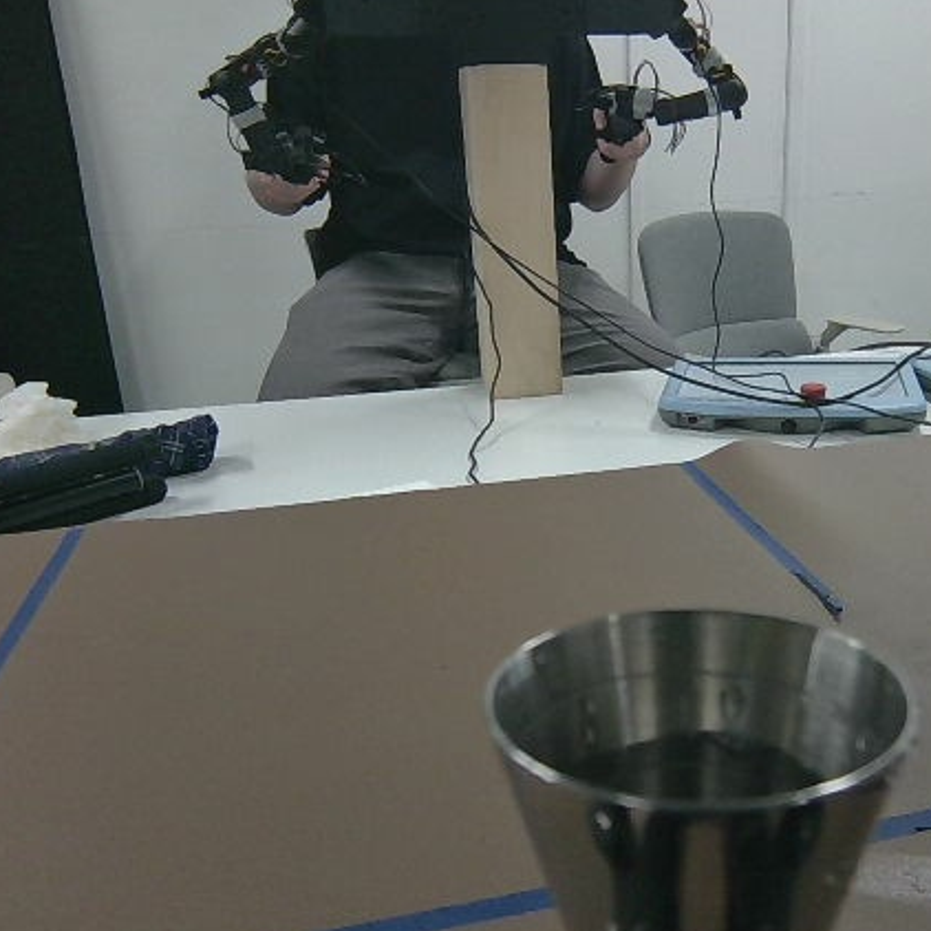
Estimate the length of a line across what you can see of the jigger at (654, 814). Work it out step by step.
True span ≈ 3.9 cm
Edges: (523, 814), (876, 814)
Span in the image = 876 - 523 = 353 px
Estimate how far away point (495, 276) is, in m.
1.25
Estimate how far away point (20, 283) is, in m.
2.12
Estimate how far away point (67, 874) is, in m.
0.35
